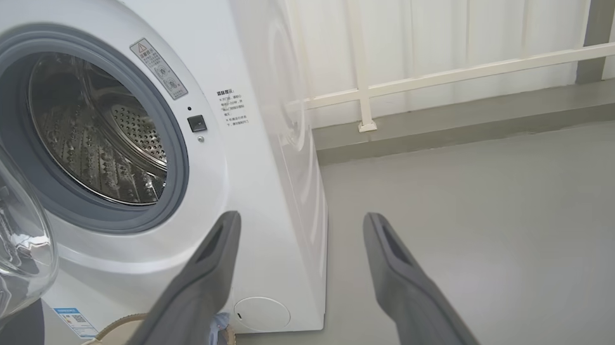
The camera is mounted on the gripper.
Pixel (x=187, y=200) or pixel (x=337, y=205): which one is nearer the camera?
Pixel (x=187, y=200)
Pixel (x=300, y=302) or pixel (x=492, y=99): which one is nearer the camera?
Pixel (x=300, y=302)
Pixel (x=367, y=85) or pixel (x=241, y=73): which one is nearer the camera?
Pixel (x=241, y=73)
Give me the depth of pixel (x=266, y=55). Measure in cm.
~44.0 cm
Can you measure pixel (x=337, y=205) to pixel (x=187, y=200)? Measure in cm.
~57.5 cm
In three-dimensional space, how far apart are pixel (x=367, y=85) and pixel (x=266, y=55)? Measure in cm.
~75.5 cm
